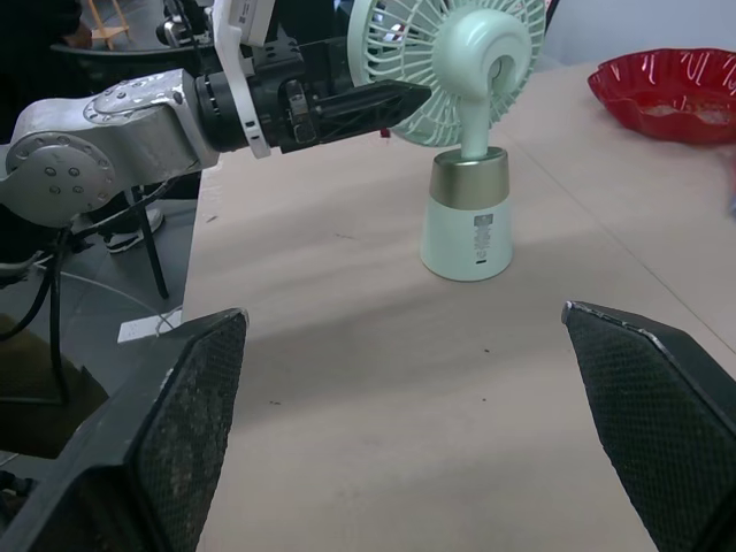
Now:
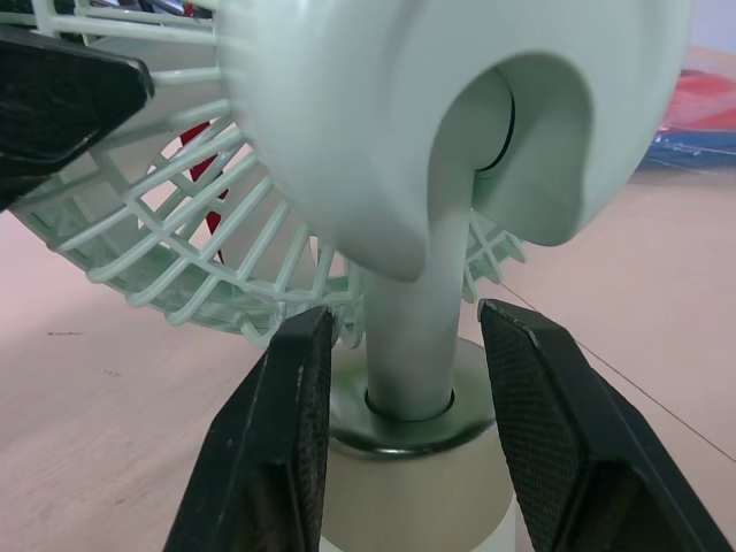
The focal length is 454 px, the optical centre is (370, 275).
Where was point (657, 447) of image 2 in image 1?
on the gripper
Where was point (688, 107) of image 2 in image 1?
out of view
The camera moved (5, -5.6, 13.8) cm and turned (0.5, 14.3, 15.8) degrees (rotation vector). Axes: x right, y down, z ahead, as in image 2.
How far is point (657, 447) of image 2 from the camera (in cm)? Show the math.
Match in image 1: it moves with the camera, so can't triangulate
Depth by eye ~ 6.0 cm
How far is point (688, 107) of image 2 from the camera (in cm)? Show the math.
Match in image 1: out of view, so can't triangulate
Depth by eye ~ 32.0 cm
